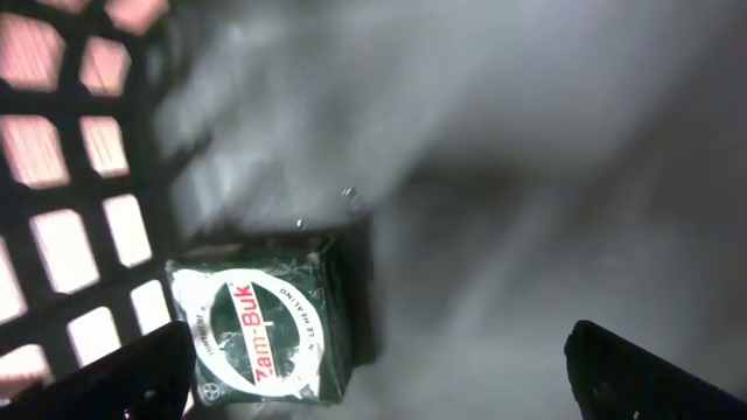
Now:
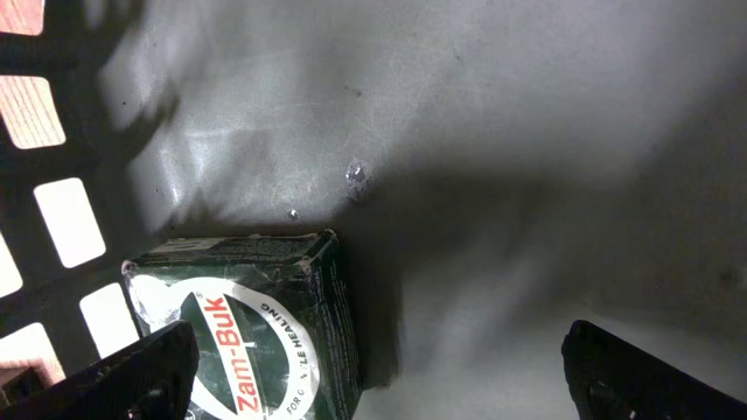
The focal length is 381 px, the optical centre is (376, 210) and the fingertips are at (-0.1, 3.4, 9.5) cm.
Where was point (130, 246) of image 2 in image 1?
[168, 251]
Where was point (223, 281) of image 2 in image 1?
[251, 271]
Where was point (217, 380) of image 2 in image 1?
[239, 357]
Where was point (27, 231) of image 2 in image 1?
[98, 236]
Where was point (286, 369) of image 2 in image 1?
[297, 342]
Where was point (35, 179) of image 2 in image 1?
[105, 195]
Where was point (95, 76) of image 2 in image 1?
[148, 120]
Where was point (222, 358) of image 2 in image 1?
[245, 337]
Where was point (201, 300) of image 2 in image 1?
[232, 288]
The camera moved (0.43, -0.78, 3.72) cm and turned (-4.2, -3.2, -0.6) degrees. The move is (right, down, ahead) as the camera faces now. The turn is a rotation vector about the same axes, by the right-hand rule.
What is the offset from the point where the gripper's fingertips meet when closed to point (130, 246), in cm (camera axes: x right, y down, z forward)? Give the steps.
Match in image 1: (168, 251)
Lens distortion: small
Without the rotation = (168, 251) rotated by (4.2, 3.2, 0.6) degrees = (196, 220)
Parallax in x = 196 − 130 = 66 px
Pixels from centre = 196 − 376 = -180 px
Depth = (focal length × move right − pixels from centre × move ahead) / parallax = (381 × 0.43 − (-180) × 3.72) / 66 = (163.83 − (-669.6)) / 66 = 833.43 / 66 = 12.6 cm
Right of the camera = (x − centre x) × depth / focal length = (130 − 376) × 12.6 / 381 = -8.1 cm
Down from the camera = (y − centre y) × depth / focal length = (246 − 210) × 12.6 / 381 = 1.2 cm
Offset = (right, down, depth) − fingertips = (-8.1, 1.2, 12.6) − (-0.1, 3.4, 9.5) = (-8.0, -2.2, 3.1) cm
Between the fingers? no
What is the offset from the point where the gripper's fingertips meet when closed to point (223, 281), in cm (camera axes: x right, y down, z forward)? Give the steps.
Match in image 1: (251, 271)
Lens distortion: small
Without the rotation = (251, 271) rotated by (4.2, 3.2, 0.6) degrees = (275, 241)
Parallax in x = 275 − 223 = 52 px
Pixels from centre = 275 − 376 = -101 px
Depth = (focal length × move right − pixels from centre × move ahead) / parallax = (381 × 0.43 − (-101) × 3.72) / 52 = (163.83 − (-375.72)) / 52 = 539.55 / 52 = 10.4 cm
Right of the camera = (x − centre x) × depth / focal length = (223 − 376) × 10.4 / 381 = -4.2 cm
Down from the camera = (y − centre y) × depth / focal length = (281 − 210) × 10.4 / 381 = 1.9 cm
Offset = (right, down, depth) − fingertips = (-4.2, 1.9, 10.4) − (-0.1, 3.4, 9.5) = (-4.1, -1.5, 0.9) cm
Between the fingers? maybe
